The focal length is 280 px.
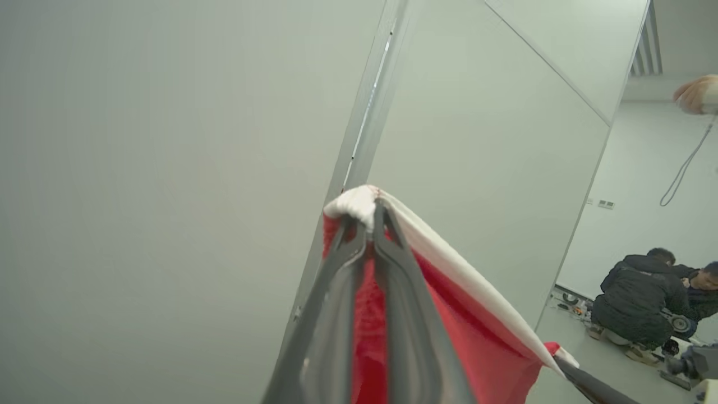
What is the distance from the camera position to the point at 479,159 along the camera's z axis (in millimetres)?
659

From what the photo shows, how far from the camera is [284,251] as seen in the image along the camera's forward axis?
48.8 centimetres

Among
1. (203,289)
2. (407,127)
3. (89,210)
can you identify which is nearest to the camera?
(89,210)

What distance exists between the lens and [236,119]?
39.5 cm

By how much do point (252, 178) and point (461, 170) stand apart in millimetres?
458

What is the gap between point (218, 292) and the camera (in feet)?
1.465

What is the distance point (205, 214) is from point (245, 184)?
0.239ft

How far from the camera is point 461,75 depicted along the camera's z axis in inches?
22.69

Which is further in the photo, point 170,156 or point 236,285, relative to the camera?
point 236,285

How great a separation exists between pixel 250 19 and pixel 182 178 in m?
0.240

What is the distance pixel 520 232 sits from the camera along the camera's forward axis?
811mm

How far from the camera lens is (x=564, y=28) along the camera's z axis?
27.50 inches

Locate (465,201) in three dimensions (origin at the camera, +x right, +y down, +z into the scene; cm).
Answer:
(25.9, 2.2, 66.4)

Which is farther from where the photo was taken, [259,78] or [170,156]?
[259,78]

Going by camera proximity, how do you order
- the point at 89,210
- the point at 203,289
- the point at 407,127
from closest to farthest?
the point at 89,210
the point at 203,289
the point at 407,127

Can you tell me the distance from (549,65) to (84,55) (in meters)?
0.934

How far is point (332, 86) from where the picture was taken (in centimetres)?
45.5

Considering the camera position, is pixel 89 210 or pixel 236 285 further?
pixel 236 285

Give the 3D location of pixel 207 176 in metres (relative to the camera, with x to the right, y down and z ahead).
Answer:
(-0.221, -0.023, 0.394)

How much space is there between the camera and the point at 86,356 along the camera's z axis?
14.40 inches

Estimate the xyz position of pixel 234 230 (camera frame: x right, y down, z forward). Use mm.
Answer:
(-199, 61, 434)

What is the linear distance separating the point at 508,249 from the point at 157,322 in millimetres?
861

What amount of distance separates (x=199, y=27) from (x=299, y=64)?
0.139m
